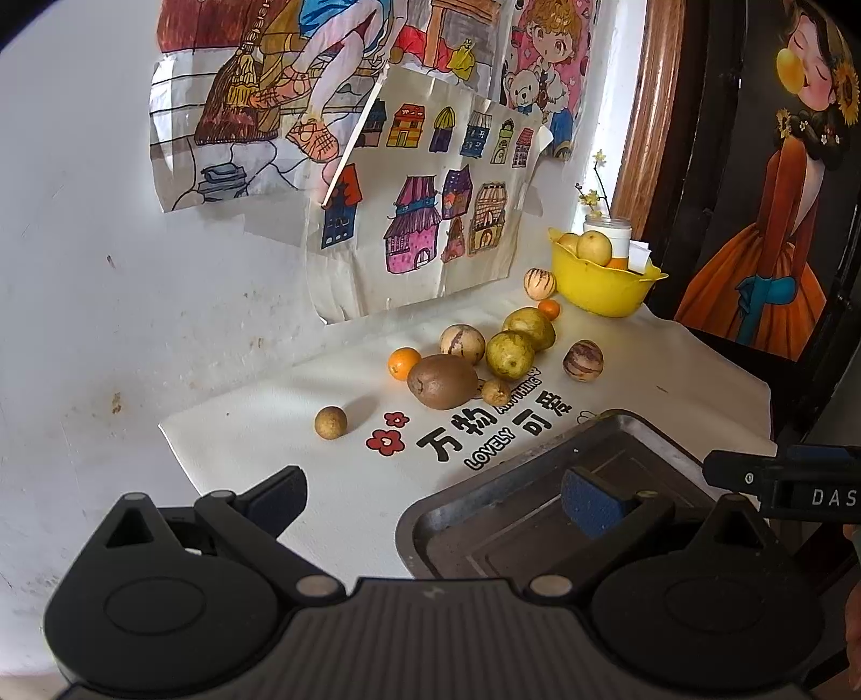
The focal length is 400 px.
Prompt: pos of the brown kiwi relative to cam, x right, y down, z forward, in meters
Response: (0.010, 0.008, 0.353)

